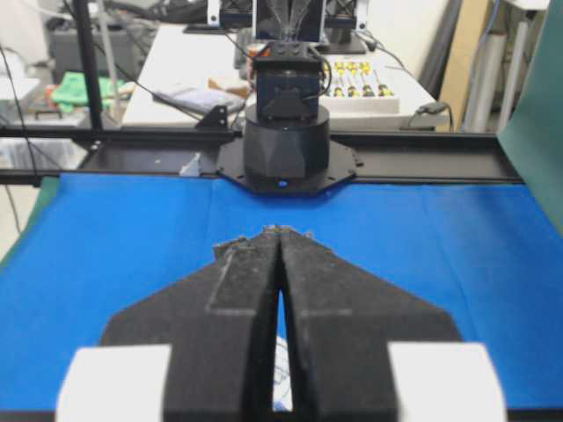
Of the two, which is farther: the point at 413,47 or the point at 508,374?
the point at 413,47

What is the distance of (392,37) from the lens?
261.1 centimetres

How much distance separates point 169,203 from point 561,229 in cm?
47.2

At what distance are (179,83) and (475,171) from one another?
0.624m

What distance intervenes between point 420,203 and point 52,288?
0.443m

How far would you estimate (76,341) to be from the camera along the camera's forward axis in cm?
51.2

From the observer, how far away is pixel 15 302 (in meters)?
0.555

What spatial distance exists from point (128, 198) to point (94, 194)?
46 millimetres

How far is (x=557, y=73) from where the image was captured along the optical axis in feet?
2.378

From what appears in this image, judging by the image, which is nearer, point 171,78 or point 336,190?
point 336,190

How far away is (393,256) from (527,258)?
0.148 m

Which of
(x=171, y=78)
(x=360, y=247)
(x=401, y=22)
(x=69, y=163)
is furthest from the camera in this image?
(x=401, y=22)

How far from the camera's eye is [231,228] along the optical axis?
26.27 inches

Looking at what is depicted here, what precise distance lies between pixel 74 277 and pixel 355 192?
35.7cm

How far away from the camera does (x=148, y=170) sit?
79.4cm

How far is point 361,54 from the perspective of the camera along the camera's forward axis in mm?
1381

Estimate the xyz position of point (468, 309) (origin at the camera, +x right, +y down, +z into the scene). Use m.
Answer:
(0.188, 0.088, 0.565)

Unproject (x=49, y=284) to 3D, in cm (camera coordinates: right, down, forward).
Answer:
(-23.5, 6.6, 58.1)

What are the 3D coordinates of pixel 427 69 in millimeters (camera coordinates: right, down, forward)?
(699, -710, 2686)

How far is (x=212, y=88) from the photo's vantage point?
116.3 cm

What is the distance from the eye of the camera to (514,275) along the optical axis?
0.607 m

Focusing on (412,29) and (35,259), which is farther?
(412,29)

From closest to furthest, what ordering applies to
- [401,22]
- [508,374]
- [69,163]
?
[508,374] → [69,163] → [401,22]
